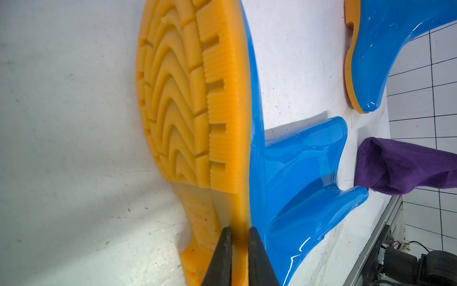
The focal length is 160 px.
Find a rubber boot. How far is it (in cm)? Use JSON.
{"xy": [386, 23], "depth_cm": 27.6}
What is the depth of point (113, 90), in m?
0.105
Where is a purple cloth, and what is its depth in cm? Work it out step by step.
Pixel: (397, 166)
Endpoints: (404, 193), (410, 143)
Size in the image = sqrt((410 - 404)^2 + (193 - 143)^2) = 50 px
Real size ≈ 9.2 cm
Distance from the camera = focal length * real size / size in the image = 160 * 9.2 / 50 = 29.4 cm
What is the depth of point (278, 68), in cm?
20.2
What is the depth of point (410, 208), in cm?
55.0
